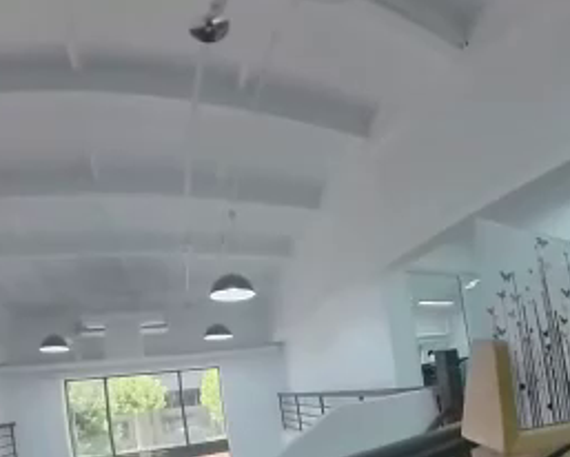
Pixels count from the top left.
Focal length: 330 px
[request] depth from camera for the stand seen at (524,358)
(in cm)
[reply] Roughly 14.5 cm
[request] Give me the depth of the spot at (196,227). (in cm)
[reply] Roughly 534.6 cm
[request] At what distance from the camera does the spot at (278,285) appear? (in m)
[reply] Roughly 6.503 m
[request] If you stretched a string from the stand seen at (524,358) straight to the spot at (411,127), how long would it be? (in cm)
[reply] Roughly 308.4 cm
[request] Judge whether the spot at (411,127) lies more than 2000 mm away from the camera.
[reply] Yes
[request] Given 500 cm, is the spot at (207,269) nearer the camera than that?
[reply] No
